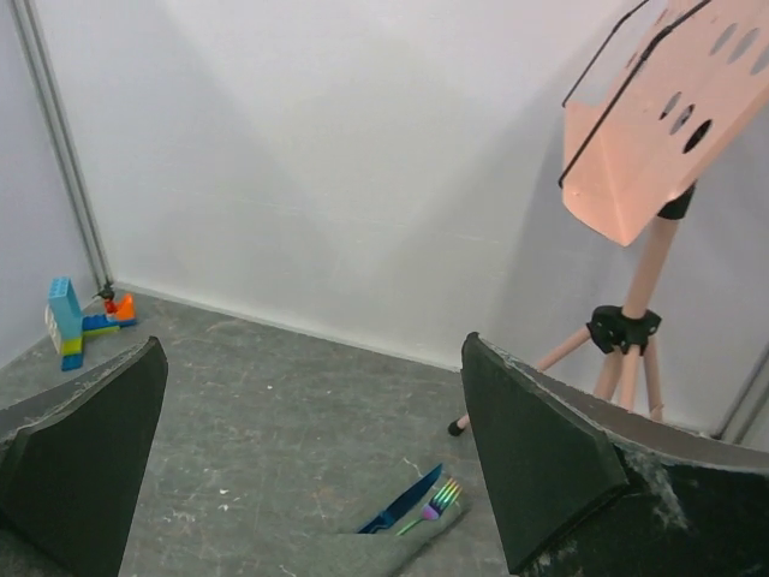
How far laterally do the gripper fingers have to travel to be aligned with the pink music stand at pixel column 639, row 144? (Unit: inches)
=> 8.6 to the right
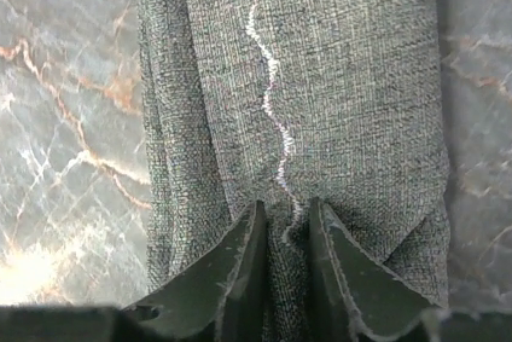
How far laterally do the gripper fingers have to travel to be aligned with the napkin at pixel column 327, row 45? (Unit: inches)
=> 0.4 to the right
